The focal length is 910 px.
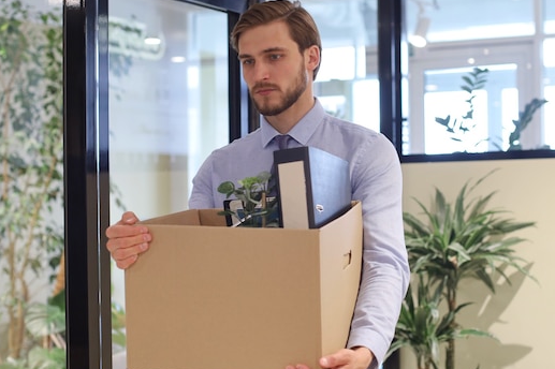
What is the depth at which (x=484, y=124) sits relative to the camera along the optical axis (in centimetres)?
405

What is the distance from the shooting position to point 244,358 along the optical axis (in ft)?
4.48

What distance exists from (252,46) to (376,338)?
59 centimetres

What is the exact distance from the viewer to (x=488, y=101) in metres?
4.04

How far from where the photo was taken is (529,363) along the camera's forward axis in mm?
3853

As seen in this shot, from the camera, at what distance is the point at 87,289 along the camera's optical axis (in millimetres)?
2817

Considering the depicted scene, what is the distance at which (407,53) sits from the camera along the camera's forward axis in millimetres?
4243

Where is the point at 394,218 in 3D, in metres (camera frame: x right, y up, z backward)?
(0.22, -0.06, -1.68)

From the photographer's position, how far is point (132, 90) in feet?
10.1

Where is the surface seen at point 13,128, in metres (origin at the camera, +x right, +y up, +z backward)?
(-0.80, 0.17, -2.78)

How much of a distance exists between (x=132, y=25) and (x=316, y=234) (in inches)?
76.8

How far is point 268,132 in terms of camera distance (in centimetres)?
187

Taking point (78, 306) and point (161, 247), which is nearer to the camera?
point (161, 247)

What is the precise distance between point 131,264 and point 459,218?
8.43 feet

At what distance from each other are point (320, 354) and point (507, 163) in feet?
9.14

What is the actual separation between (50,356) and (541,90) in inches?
92.3

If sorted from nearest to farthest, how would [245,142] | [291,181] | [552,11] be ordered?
[291,181] < [245,142] < [552,11]

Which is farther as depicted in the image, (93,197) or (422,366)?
(422,366)

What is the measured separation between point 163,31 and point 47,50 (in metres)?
0.51

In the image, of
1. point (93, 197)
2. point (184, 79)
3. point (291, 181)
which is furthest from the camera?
point (184, 79)

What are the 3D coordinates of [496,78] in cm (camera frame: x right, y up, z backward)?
(97, 47, -404)

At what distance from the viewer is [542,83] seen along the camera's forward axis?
393 centimetres

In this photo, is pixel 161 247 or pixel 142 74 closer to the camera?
pixel 161 247
